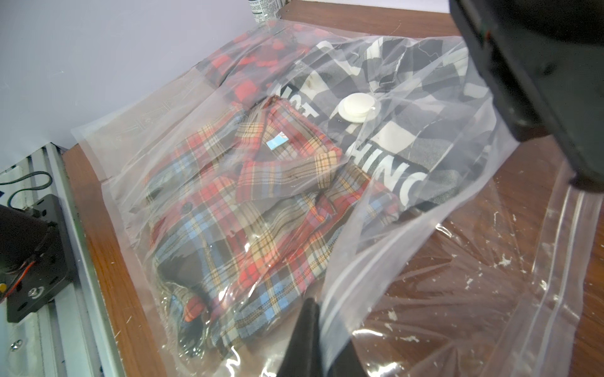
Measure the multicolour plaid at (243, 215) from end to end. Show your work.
Actual span ~ 25.3 cm
Edges: (161, 292), (328, 138)
Span in the image = sqrt((328 - 161)**2 + (292 - 138)**2) = 227 px
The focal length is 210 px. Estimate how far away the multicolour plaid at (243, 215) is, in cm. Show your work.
Depth = focal length * actual span / span in the image = 210 * 25.3 / 227 = 23.4 cm
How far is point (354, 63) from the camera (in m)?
0.32
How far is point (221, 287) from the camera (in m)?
0.22
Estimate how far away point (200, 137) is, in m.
0.38
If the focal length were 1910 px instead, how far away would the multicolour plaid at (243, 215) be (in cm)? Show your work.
Depth = focal length * actual span / span in the image = 1910 * 25.3 / 227 = 212.9 cm
